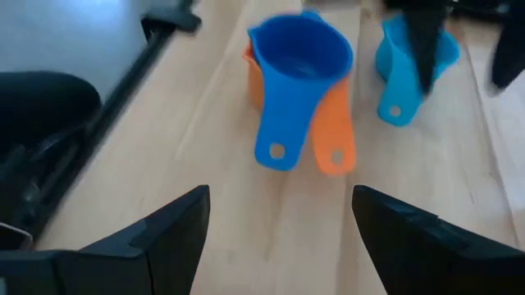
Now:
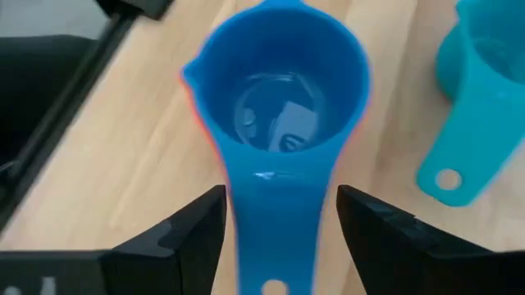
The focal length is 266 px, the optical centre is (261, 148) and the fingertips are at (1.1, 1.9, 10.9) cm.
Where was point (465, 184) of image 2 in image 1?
[403, 113]
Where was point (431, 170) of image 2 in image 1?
[386, 106]
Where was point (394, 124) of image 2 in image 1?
[358, 97]
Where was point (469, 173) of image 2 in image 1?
[404, 107]
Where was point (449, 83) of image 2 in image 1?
[385, 70]
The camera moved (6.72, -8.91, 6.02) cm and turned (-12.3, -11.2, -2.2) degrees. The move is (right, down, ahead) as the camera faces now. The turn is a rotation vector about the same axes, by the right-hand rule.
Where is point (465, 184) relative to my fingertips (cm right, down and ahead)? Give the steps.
In image 1: (403, 113)
Lens distortion: small
Without the rotation = (403, 113) rotated by (12.3, 11.2, 2.2) degrees = (493, 50)
Disparity in y = 50 - 184 = -134 px
Pixels from centre = 50 - 148 = -98 px
Depth = (focal length × move down - pixels from centre × move ahead) / disparity = (266 × (-8.91) - (-98) × 6.02) / (-134) = (-2370.06 - (-589.96)) / (-134) = -1780.1 / (-134) = 13.3 cm
Right of the camera = (x - centre x) × depth / focal length = (465 - 261) × 13.3 / 266 = 10.2 cm
Down from the camera = (y - centre y) × depth / focal length = (184 - 148) × 13.3 / 266 = 1.8 cm
From the fingertips = (right, down, depth) - fingertips = (10.2, 1.8, 13.3) - (1.1, 1.9, 10.9) = (9.1, -0.1, 2.4) cm
Between the fingers? no
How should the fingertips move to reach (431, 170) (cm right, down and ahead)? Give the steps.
In image 1: (386, 106)
Lens distortion: small
Without the rotation = (386, 106) rotated by (12.3, 11.2, 2.2) degrees = (471, 42)
Disparity in y = 42 - 170 = -128 px
Pixels from centre = 42 - 148 = -106 px
Depth = (focal length × move down - pixels from centre × move ahead) / disparity = (266 × (-8.91) - (-106) × 6.02) / (-128) = (-2370.06 - (-638.12)) / (-128) = -1731.94 / (-128) = 13.5 cm
Right of the camera ≈ 8.8 cm
Down from the camera ≈ 1.1 cm
From the fingertips = (right, down, depth) - fingertips = (8.8, 1.1, 13.5) - (1.1, 1.9, 10.9) = (7.7, -0.8, 2.6) cm
Between the fingers? no
